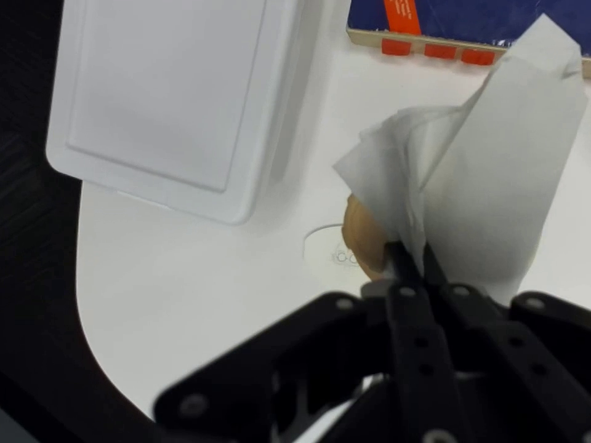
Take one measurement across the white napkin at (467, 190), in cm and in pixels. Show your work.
True span: about 8.4 cm
Opposite edges: (403, 243), (585, 96)
Span in the image = sqrt((585 - 403)^2 + (243 - 96)^2) = 234 px
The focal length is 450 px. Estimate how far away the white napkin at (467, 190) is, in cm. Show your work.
Depth = focal length * true span / span in the image = 450 * 8.4 / 234 = 16.2 cm
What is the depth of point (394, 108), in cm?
42.4
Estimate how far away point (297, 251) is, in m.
0.47
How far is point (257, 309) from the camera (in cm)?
49.5
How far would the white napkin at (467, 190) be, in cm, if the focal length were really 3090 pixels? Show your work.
Depth = focal length * true span / span in the image = 3090 * 8.4 / 234 = 110.9 cm
